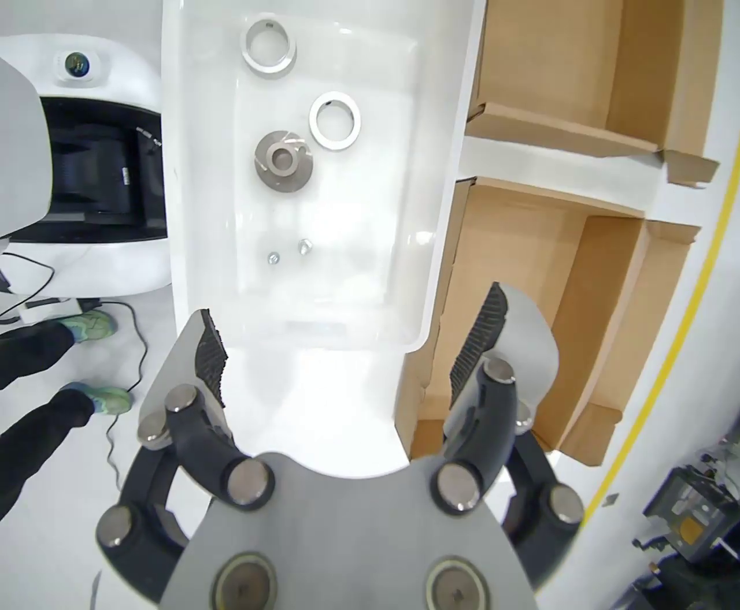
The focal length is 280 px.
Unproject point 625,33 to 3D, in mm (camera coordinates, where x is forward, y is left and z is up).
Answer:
(266, -306, 295)

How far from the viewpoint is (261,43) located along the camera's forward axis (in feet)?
0.797

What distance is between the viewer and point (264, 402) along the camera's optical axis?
35.8 centimetres

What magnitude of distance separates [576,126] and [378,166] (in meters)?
0.186

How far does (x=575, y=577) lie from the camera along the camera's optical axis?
2119 millimetres

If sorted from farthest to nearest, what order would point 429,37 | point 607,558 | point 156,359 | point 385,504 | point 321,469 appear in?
1. point 607,558
2. point 156,359
3. point 321,469
4. point 429,37
5. point 385,504

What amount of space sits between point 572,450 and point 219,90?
0.598 meters

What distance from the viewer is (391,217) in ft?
1.008

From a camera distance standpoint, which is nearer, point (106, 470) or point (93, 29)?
point (93, 29)

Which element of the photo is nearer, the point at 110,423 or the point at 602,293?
the point at 602,293

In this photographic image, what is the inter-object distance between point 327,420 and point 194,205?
0.301 metres

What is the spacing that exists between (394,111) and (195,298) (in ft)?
0.858

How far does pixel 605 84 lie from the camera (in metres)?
0.286

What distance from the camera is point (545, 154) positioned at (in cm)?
30.4

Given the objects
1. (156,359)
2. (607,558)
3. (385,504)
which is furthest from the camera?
(607,558)

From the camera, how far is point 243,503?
0.053 m

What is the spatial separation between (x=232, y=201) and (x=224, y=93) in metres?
0.097

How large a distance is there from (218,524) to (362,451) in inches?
15.66

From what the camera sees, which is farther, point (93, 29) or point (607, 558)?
point (607, 558)

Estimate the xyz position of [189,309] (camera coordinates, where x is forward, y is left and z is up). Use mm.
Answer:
(230, 137, -12)

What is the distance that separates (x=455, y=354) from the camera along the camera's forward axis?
1.207ft

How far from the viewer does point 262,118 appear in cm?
26.3

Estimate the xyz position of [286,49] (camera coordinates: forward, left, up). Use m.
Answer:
(0.247, 0.063, 0.226)
